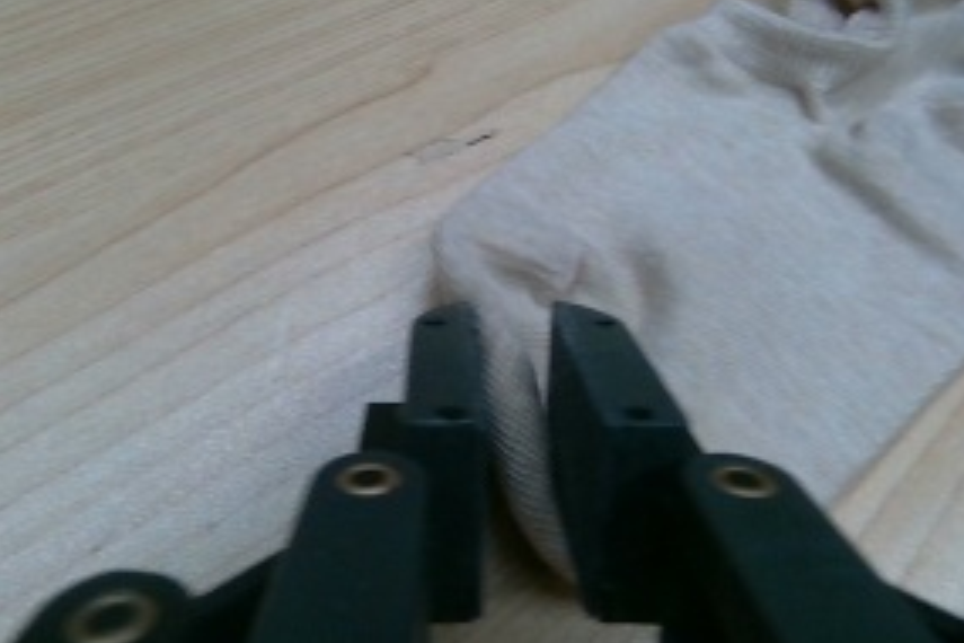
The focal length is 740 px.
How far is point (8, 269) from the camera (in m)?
0.120
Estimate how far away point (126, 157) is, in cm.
13.3
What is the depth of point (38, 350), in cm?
11.3
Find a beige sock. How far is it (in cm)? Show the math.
Pixel: (799, 197)
Opposite edges: (614, 82), (902, 423)
Apparent span = sqrt((902 - 614)**2 + (423 - 82)**2) = 446 px
Physical span ~ 8.1 cm
Distance from the camera = focal length * physical span / apparent span = 740 * 8.1 / 446 = 13.4 cm
